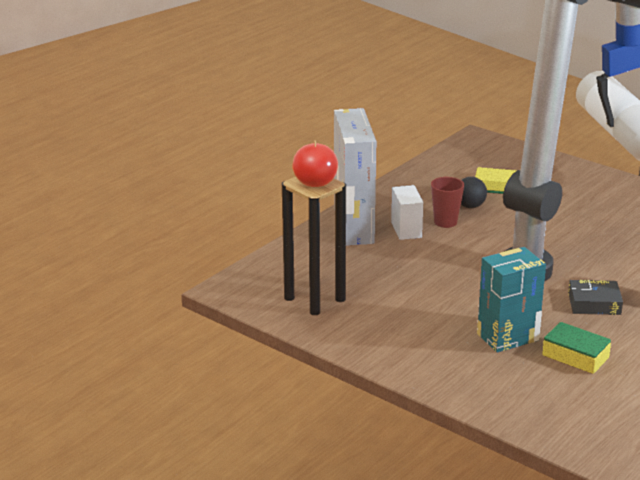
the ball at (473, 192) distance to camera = 2.7 meters.
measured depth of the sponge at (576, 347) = 2.2 meters.
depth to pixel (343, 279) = 2.4 meters.
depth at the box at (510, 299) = 2.2 meters.
